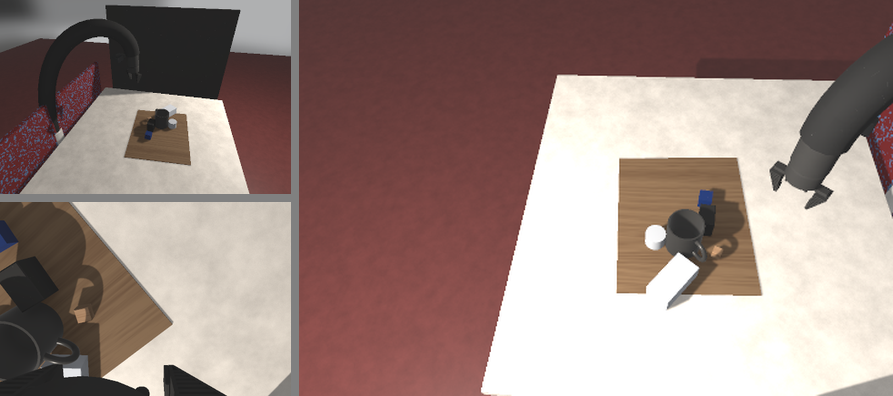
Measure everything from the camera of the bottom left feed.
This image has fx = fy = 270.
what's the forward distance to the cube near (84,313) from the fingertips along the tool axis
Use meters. 0.23m
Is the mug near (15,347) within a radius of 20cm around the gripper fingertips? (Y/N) N
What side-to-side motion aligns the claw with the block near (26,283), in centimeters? 13cm to the left
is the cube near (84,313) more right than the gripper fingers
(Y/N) N
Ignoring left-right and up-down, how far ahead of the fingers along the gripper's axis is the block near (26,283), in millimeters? 191mm
